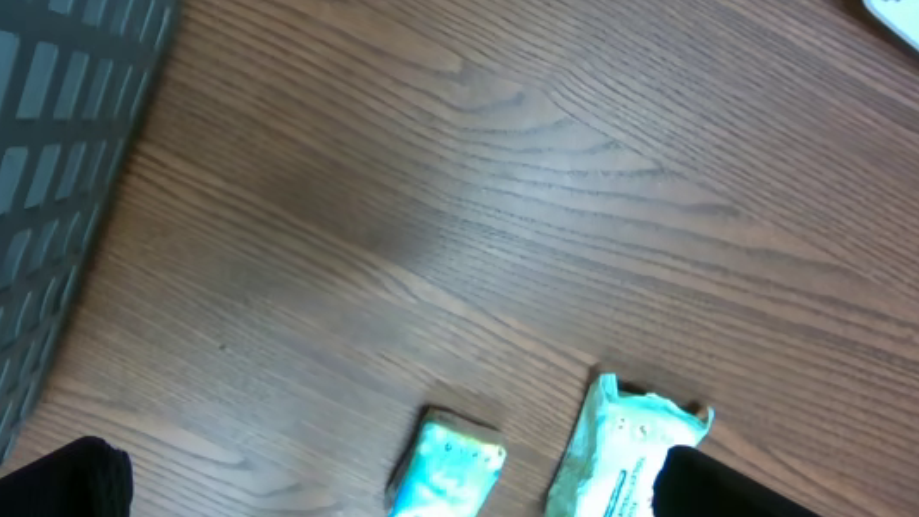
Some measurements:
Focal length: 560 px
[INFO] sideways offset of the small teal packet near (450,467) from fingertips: right: 3.9 cm
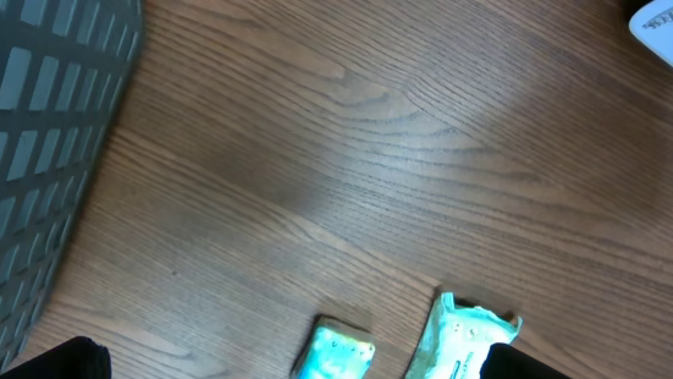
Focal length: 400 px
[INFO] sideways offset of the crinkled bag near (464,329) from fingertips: right: 14.7 cm
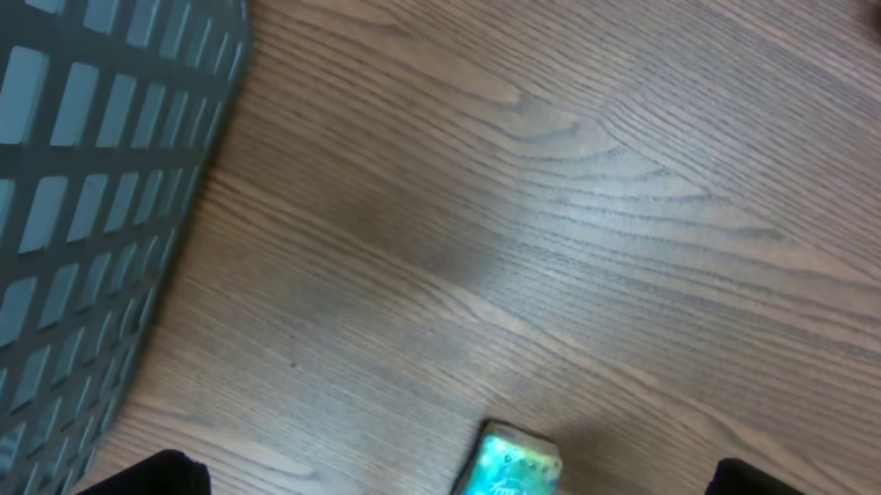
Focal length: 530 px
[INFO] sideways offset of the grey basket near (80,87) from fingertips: left: 11.2 cm
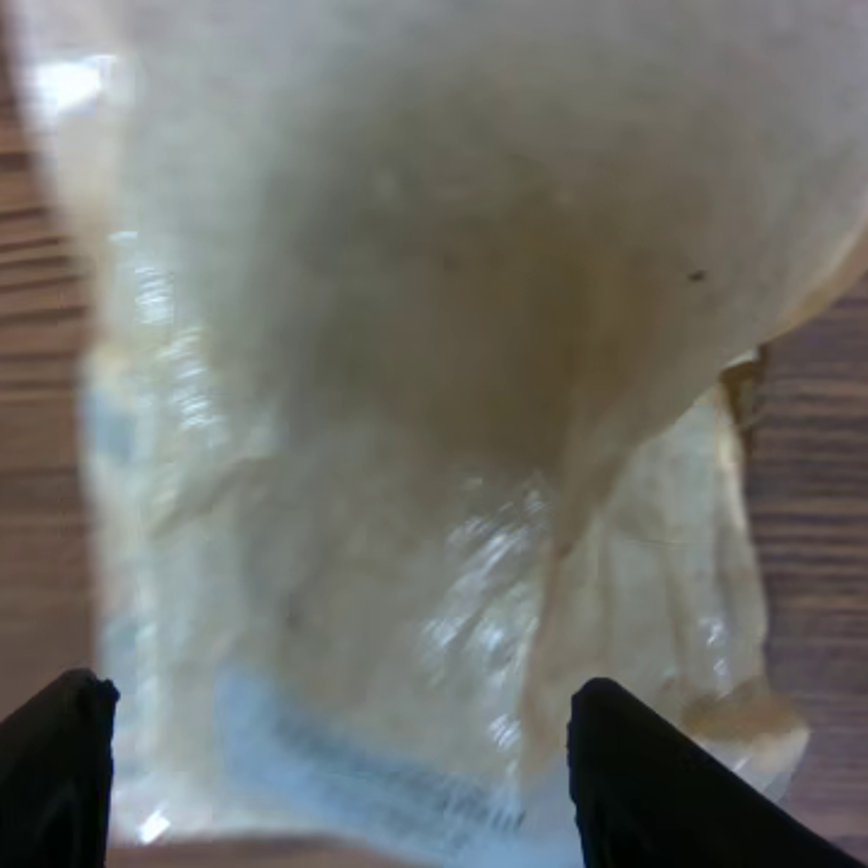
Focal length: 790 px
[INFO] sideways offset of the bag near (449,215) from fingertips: right: 1.6 cm
